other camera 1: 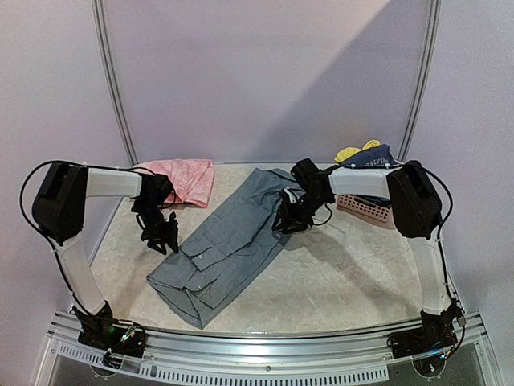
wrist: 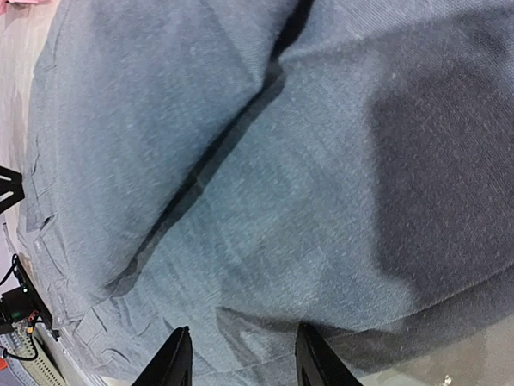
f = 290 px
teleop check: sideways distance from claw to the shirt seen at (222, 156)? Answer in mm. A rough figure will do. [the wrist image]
Left 7 mm.
